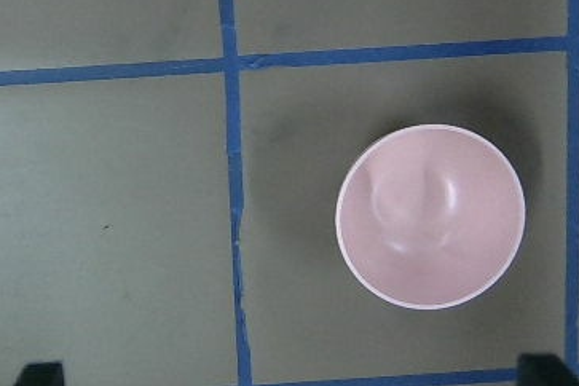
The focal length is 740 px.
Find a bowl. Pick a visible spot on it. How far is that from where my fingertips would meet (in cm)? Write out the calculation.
Where the fingertips would meet: at (286, 375), depth ≈ 16.0 cm
Bowl: at (431, 203), depth ≈ 52.3 cm
Forward = object depth - fingertip depth = 52.3 - 16.0 = 36.3 cm
Right of the fingertips ≈ 13.0 cm
Down from the fingertips ≈ 0.9 cm
Straight-line distance = sqrt(forward^2 + right^2 + down^2) = sqrt(36.3^2 + 13.0^2 + 0.9^2) = 38.6 cm
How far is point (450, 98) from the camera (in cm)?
51.9
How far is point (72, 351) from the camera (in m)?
0.539
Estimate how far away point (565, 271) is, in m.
0.538
